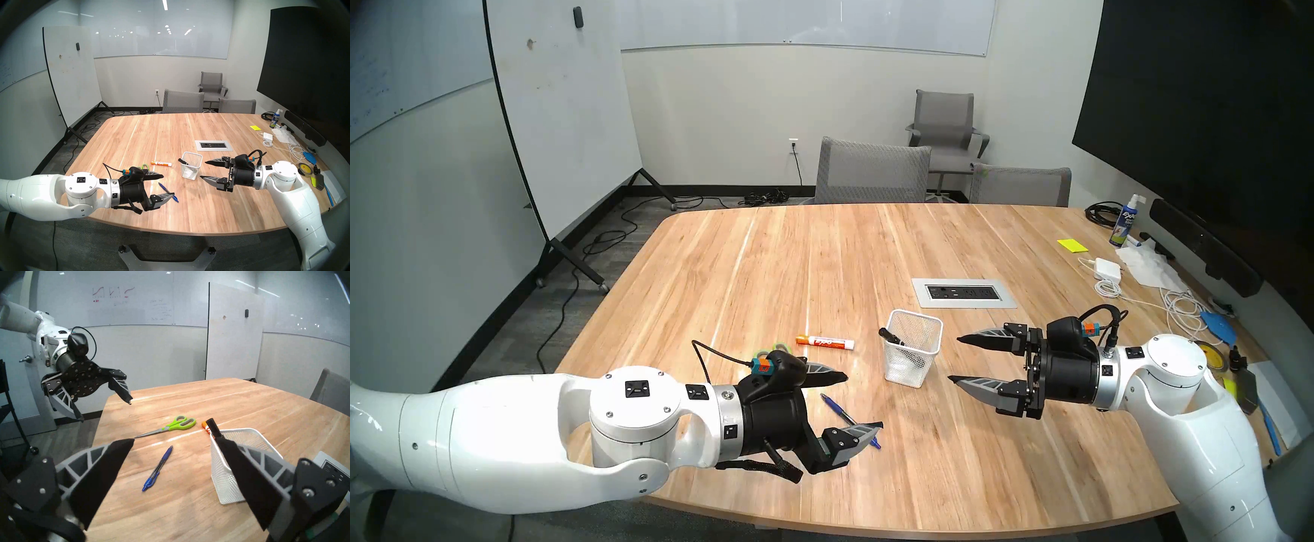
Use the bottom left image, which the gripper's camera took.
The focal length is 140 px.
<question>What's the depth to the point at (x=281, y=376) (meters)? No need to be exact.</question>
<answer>approx. 2.25 meters</answer>
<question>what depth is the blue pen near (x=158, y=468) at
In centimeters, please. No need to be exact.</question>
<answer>approx. 31 centimeters</answer>
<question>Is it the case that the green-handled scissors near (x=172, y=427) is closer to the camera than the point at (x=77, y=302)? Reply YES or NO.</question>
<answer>YES</answer>
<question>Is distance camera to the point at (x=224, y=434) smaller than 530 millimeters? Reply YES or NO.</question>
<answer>YES</answer>
